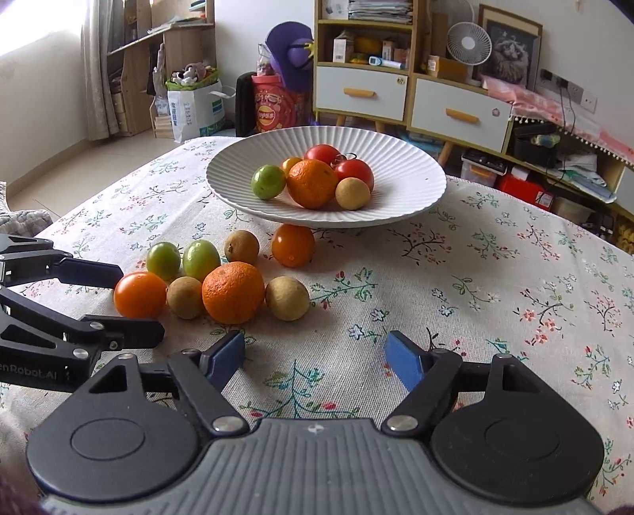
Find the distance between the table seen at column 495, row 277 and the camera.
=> Roughly 18.9 cm
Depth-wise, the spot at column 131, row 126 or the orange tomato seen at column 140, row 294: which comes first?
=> The orange tomato seen at column 140, row 294
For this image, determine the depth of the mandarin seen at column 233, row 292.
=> Roughly 14.3 cm
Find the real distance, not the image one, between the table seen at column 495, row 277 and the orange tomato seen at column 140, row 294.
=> Roughly 23.6 cm
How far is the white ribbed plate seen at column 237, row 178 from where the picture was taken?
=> Roughly 23.2 cm
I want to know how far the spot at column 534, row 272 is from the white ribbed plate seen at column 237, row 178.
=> Roughly 26.0 cm
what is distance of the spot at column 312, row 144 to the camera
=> Roughly 29.4 cm
